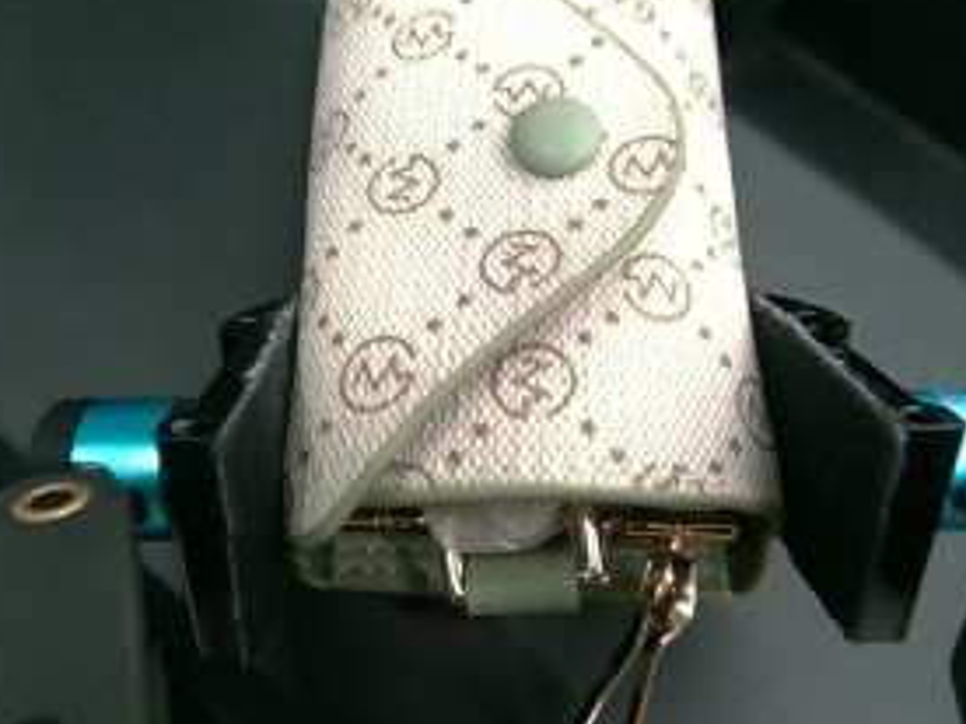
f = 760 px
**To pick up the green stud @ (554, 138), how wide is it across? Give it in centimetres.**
1.1 cm, roughly.

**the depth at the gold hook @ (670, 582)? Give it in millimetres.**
Maybe 85 mm.

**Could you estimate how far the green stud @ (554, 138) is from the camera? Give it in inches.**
3.6 in, roughly.

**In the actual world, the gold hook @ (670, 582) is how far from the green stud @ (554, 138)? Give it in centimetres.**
I get 5.4 cm.

